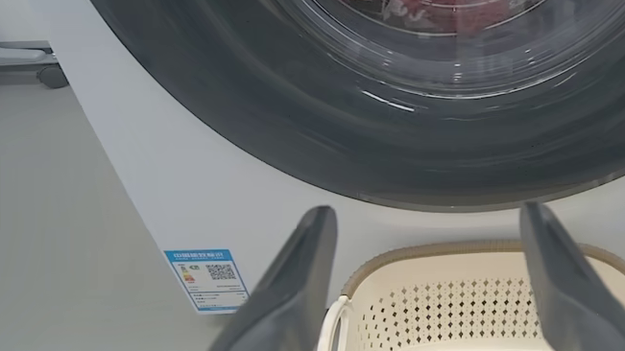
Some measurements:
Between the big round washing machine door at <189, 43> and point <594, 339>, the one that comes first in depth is point <594, 339>.
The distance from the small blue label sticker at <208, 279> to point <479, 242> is 26.5cm.
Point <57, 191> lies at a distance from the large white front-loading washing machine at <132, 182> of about 44.0cm.
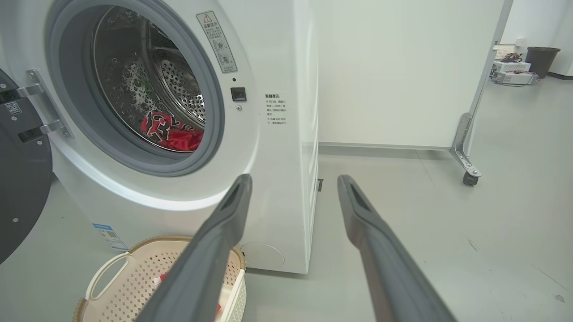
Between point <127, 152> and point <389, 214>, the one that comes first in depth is point <127, 152>.
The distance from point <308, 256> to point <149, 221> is 36.8cm.
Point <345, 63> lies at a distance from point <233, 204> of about 81.6cm.
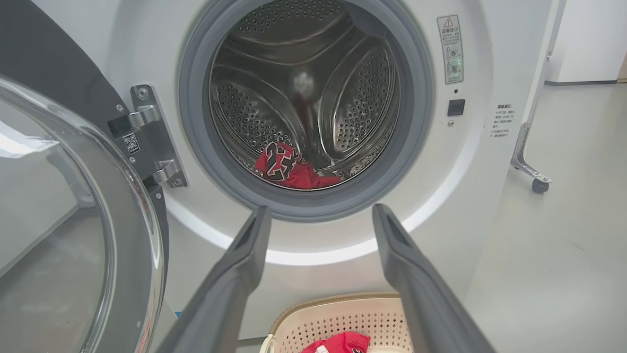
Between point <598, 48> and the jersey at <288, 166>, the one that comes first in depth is the jersey at <288, 166>.
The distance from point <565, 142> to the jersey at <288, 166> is 159.6cm.
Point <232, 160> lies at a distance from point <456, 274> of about 42.4cm.
